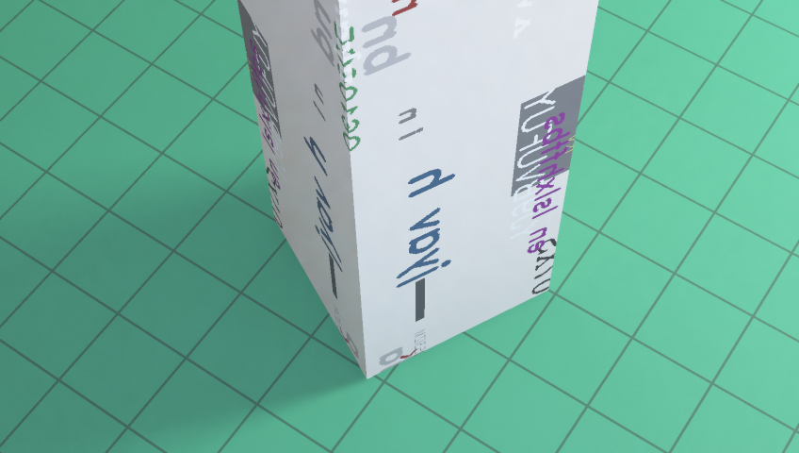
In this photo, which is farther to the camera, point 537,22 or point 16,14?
point 16,14

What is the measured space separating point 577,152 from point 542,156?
0.350ft

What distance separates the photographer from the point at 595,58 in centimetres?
49.0

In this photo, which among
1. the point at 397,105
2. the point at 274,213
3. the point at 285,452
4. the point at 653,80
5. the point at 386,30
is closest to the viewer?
the point at 386,30

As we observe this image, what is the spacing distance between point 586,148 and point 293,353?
0.127 metres

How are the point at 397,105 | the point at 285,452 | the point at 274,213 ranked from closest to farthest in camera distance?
the point at 397,105
the point at 285,452
the point at 274,213

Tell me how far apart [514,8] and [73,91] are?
232 mm

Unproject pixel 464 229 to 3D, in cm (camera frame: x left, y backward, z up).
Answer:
(-1.8, -37.6, -0.1)

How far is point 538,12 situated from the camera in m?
0.309

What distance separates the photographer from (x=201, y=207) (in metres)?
0.458

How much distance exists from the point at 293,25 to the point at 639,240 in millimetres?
179

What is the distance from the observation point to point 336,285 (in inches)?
15.84

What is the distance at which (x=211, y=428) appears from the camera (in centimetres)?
41.5

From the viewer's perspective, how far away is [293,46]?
1.061 feet

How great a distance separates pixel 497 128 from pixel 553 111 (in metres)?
0.018

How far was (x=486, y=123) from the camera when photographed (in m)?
0.337

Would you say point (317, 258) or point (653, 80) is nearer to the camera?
point (317, 258)

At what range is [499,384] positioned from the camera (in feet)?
1.385

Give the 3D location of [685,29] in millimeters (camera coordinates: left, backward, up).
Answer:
(-106, -497, 73)

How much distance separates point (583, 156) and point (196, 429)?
6.44 inches

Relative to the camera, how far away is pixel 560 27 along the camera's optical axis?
319 millimetres

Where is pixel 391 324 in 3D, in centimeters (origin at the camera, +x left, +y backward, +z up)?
(0.2, -40.0, -2.9)
